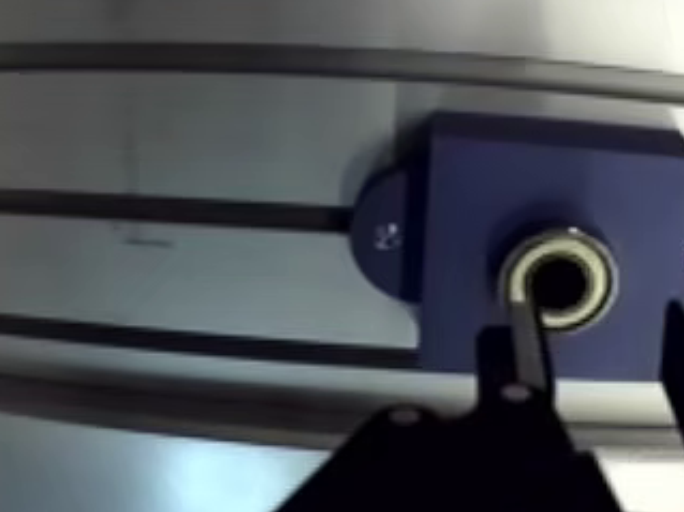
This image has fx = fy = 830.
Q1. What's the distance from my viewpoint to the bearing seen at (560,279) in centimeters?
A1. 22.7 cm

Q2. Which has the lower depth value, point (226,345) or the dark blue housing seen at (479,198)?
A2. the dark blue housing seen at (479,198)

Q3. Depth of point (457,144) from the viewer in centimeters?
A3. 21.5 cm

